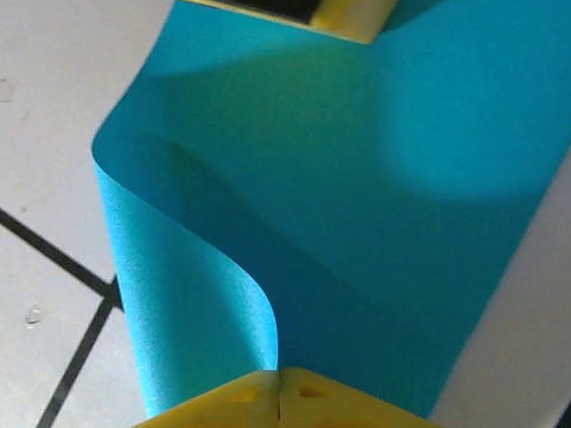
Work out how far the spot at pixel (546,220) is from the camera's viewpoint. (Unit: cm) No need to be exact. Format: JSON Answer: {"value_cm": 10}
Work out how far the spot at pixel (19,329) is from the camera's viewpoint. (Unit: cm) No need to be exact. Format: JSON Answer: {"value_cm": 13}
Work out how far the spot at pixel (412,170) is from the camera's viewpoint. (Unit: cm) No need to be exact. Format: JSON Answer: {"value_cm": 10}
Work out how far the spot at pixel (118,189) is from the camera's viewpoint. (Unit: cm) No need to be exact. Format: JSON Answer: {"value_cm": 11}
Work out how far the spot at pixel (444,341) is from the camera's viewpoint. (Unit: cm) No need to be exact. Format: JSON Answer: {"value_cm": 10}
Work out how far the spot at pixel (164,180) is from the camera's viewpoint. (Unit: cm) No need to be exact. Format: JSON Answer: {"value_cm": 11}
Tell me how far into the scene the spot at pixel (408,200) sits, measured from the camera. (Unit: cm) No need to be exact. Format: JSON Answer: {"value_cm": 10}
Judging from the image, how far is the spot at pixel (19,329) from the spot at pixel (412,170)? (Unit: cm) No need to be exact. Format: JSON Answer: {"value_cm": 11}
